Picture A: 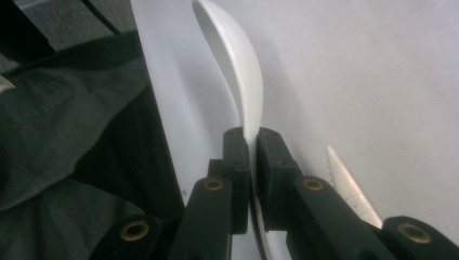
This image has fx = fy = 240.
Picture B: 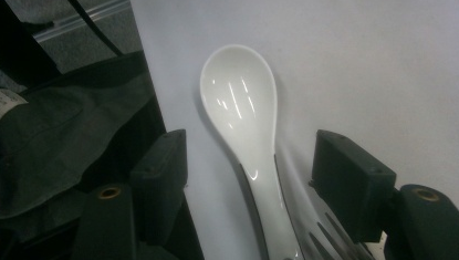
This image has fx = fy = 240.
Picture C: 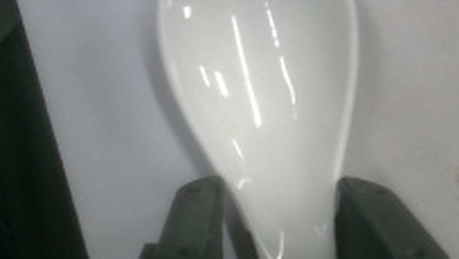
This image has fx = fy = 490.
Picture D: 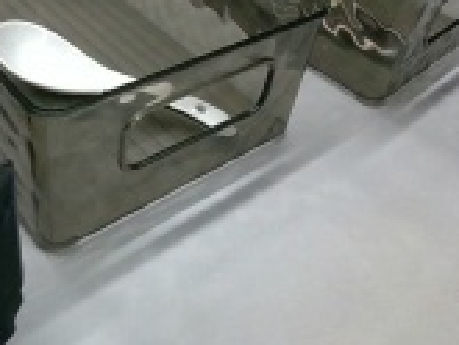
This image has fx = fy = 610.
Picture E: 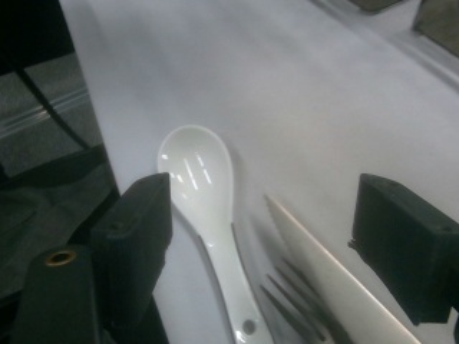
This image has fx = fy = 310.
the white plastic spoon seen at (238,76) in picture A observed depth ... 95 millimetres.
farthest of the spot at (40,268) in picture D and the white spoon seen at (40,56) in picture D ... The white spoon seen at (40,56) in picture D.
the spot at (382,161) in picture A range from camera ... 129 millimetres.
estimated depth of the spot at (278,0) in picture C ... 105 millimetres.
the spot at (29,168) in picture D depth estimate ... 221 millimetres.
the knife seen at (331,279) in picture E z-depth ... 155 millimetres.
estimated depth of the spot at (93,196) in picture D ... 241 millimetres.
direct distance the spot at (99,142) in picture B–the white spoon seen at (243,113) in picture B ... 133 millimetres.
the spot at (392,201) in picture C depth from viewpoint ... 82 millimetres.
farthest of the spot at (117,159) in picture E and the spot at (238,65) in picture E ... The spot at (238,65) in picture E.
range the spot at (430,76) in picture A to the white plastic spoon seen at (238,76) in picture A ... 126 millimetres.
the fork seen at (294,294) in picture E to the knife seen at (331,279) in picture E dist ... 20 millimetres.
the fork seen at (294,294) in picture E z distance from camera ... 154 millimetres.
